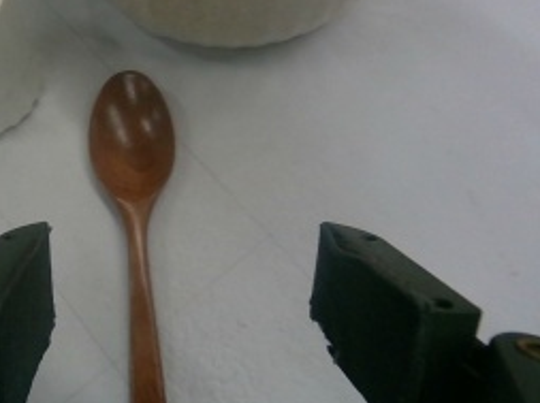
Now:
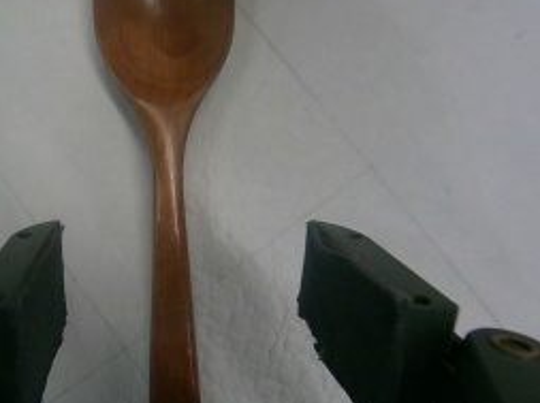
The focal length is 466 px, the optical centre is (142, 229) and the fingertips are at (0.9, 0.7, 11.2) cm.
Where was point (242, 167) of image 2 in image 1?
[186, 239]
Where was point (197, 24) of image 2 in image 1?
[153, 152]
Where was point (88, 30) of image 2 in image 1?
[85, 159]
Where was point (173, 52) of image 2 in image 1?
[139, 169]
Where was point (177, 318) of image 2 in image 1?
[147, 336]
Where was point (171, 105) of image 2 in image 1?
[138, 200]
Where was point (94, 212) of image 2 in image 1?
[90, 272]
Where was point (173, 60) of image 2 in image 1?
[139, 174]
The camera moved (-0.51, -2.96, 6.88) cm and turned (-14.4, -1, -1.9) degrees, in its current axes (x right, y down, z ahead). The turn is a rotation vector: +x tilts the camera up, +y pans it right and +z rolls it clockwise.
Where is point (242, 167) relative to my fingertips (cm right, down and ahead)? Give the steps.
In image 1: (186, 239)
Lens distortion: small
Without the rotation = (186, 239) rotated by (14.4, 1, 1.9) degrees = (197, 122)
Shift in x = 197 - 242 = -45 px
Pixels from centre = 197 - 142 = 55 px
Depth = (focal length · move right - pixels from centre · move ahead) / shift = (466 · (-0.51) - 55 · 6.88) / (-45) = (-237.66 - 378.4) / (-45) = -616.06 / (-45) = 13.7 cm
Right of the camera = (x - centre x) · depth / focal length = (242 - 142) · 13.7 / 466 = 2.9 cm
Down from the camera = (y - centre y) · depth / focal length = (167 - 229) · 13.7 / 466 = -1.8 cm
From the fingertips = (right, down, depth) - fingertips = (2.9, -1.8, 13.7) - (0.9, 0.7, 11.2) = (2.0, -2.5, 2.5) cm
Would closing now pinch that exact spot? no
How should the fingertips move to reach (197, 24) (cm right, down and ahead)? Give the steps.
In image 1: (153, 152)
Lens distortion: small
Without the rotation = (153, 152) rotated by (14.4, 1, 1.9) degrees = (167, 24)
Shift in x = 167 - 197 = -30 px
Pixels from centre = 167 - 142 = 25 px
Depth = (focal length · move right - pixels from centre · move ahead) / shift = (466 · (-0.51) - 25 · 6.88) / (-30) = (-237.66 - 172) / (-30) = -409.66 / (-30) = 13.7 cm
Right of the camera = (x - centre x) · depth / focal length = (197 - 142) · 13.7 / 466 = 1.6 cm
Down from the camera = (y - centre y) · depth / focal length = (24 - 229) · 13.7 / 466 = -6.0 cm
From the fingertips = (right, down, depth) - fingertips = (1.6, -6.0, 13.7) - (0.9, 0.7, 11.2) = (0.7, -6.7, 2.5) cm
Would closing now pinch that exact spot? no
